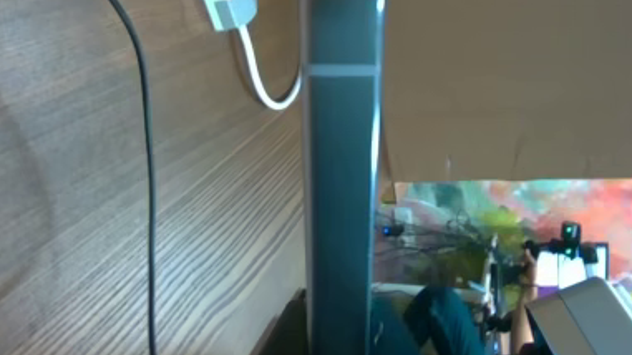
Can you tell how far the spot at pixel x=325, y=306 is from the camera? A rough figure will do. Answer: 7cm.
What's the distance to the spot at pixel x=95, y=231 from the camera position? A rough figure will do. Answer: 38cm.
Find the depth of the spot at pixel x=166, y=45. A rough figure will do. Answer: 44cm.
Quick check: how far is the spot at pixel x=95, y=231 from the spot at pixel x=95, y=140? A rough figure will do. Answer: 6cm.
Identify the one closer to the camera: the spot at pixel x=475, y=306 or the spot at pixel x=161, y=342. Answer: The spot at pixel x=161, y=342.
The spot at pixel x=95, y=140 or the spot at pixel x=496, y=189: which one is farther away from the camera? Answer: The spot at pixel x=496, y=189.
